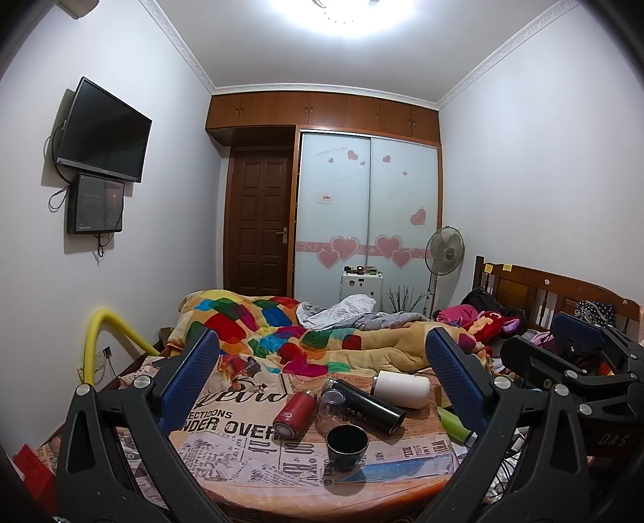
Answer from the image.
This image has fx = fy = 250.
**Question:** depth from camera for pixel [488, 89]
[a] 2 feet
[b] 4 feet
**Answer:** b

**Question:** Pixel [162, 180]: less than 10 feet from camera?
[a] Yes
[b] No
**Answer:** a

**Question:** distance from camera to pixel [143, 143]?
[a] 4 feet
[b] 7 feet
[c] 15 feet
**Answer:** a

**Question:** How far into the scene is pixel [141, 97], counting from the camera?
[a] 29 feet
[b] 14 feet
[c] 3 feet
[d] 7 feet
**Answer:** c

